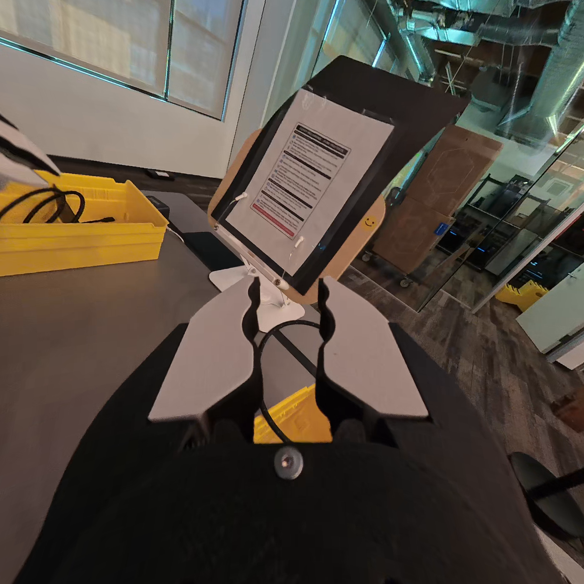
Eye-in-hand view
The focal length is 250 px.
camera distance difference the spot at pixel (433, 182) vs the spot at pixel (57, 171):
2.2 m
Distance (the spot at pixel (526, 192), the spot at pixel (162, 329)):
6.8 m
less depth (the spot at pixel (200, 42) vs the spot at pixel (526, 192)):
The spot at pixel (200, 42)
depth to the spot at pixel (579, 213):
2.6 m
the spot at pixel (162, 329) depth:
0.4 m
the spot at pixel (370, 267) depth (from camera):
3.2 m
